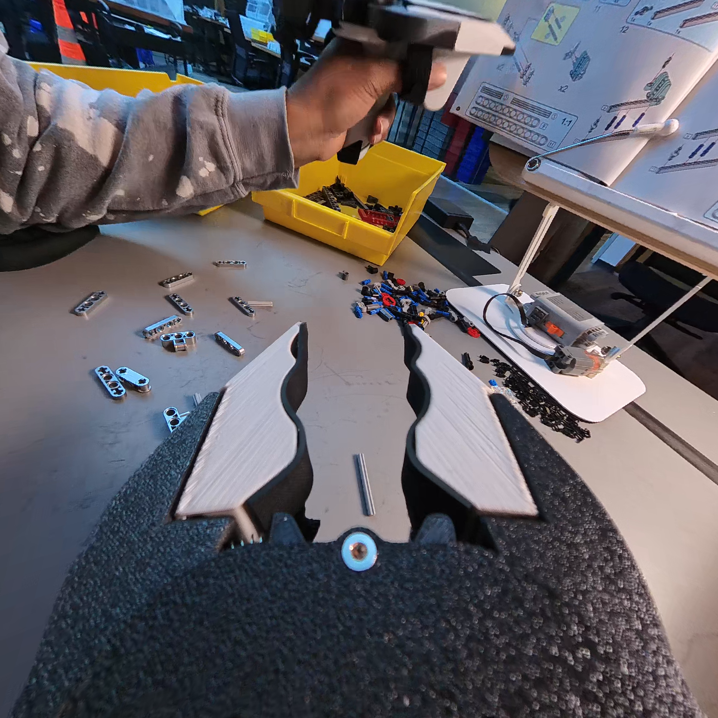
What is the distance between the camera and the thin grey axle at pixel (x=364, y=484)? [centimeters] about 19.2 cm
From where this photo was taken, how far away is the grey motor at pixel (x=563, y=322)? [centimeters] about 35.1 cm
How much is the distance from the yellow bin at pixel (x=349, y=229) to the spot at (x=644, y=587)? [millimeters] about 397 mm
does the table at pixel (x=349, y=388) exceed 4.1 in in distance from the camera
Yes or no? yes
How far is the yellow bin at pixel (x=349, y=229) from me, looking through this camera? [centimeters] about 38.6 cm
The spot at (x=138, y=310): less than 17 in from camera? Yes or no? yes
